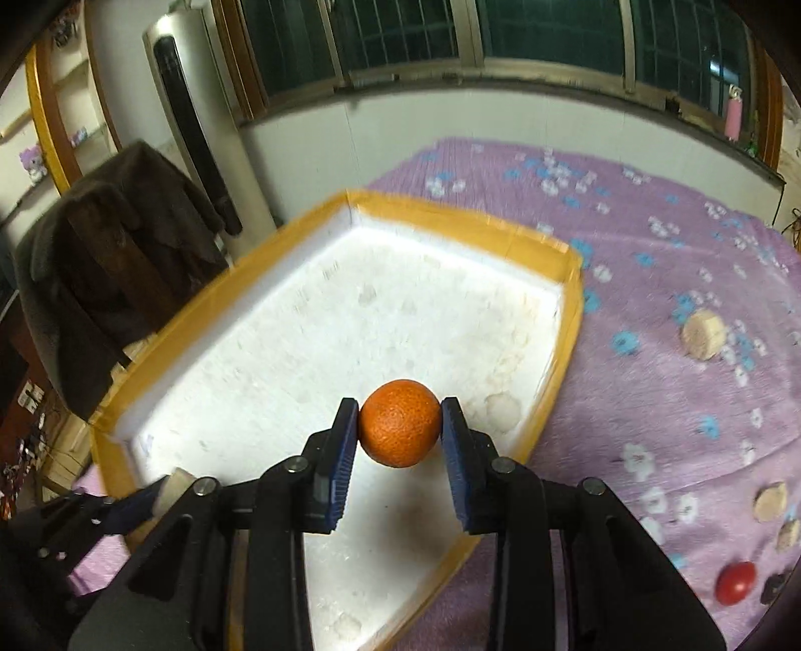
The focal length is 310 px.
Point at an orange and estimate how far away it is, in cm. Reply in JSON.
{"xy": [400, 429], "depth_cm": 10.7}
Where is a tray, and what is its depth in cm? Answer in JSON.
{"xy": [571, 320], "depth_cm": 14.7}
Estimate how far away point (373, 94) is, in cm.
100.3
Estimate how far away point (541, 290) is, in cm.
20.3
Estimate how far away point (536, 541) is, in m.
0.049
